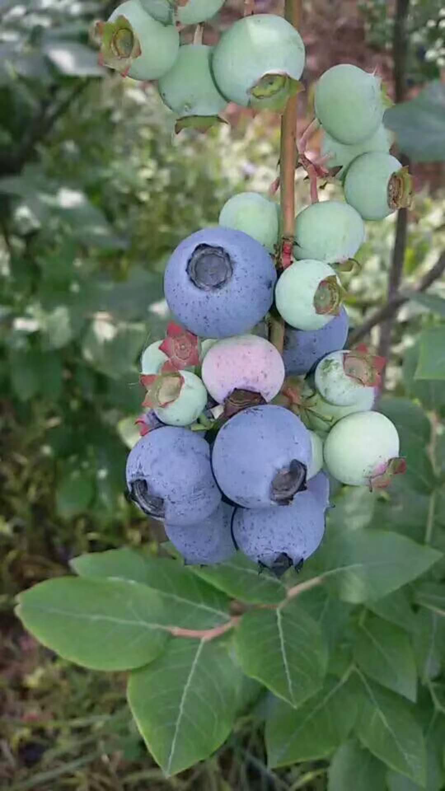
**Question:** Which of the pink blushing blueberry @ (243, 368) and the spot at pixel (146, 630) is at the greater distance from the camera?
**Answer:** Probably the spot at pixel (146, 630).

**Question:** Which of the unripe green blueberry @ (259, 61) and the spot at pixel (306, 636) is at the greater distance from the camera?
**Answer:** Probably the spot at pixel (306, 636).

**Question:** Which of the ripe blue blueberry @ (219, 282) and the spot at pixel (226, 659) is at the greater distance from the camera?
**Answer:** Probably the spot at pixel (226, 659).

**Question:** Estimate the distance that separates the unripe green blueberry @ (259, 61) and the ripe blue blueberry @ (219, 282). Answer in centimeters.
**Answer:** About 3.0 centimetres.

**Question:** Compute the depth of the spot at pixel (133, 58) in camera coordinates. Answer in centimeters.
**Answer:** The camera is 19.1 centimetres from the spot at pixel (133, 58).

